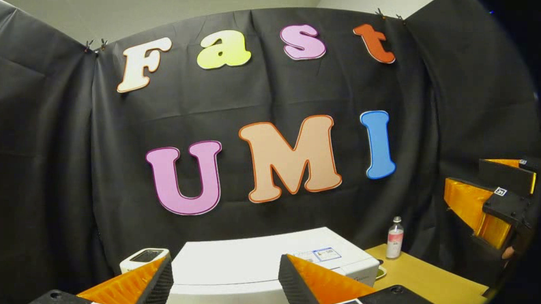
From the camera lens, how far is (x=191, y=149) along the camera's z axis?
0.752 m

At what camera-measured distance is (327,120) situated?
79.1 cm

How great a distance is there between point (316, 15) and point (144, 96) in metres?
0.972

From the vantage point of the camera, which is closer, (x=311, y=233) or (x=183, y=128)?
(x=311, y=233)

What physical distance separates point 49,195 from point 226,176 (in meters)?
0.669

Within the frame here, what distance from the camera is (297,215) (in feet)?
2.427

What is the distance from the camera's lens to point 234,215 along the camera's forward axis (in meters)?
0.728

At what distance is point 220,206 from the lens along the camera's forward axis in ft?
2.397

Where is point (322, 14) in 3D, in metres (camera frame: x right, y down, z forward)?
(0.325, -0.813, 0.917)

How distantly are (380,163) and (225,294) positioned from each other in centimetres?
74.4

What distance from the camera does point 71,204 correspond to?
542 millimetres

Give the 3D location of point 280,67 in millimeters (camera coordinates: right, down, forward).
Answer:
(57, -391, 831)

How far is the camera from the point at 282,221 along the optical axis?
2.408 feet

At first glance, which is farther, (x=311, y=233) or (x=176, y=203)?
(x=176, y=203)

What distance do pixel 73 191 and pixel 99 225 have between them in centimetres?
21.1

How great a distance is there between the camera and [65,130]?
1.867ft

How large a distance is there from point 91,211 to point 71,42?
3.111ft

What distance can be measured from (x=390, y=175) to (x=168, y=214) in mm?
881

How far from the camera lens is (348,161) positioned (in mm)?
778

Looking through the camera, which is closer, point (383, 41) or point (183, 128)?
point (183, 128)

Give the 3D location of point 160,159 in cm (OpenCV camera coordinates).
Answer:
(-41.0, 3.1, 74.1)
